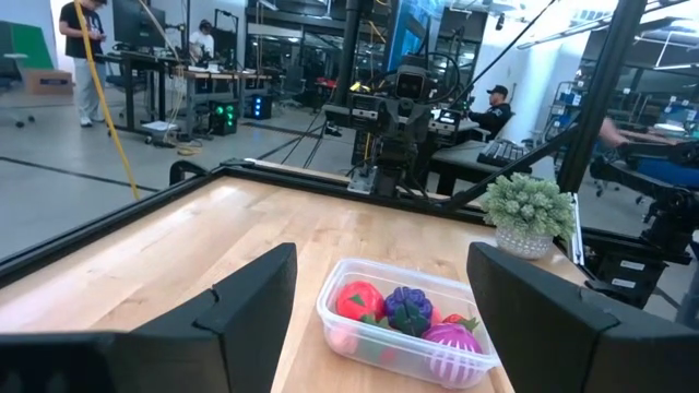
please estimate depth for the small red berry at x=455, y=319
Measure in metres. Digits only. 0.366
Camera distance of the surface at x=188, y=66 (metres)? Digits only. 3.650
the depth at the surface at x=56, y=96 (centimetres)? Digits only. 422.5
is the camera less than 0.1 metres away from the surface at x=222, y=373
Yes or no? yes
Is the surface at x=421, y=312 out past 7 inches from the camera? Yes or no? yes
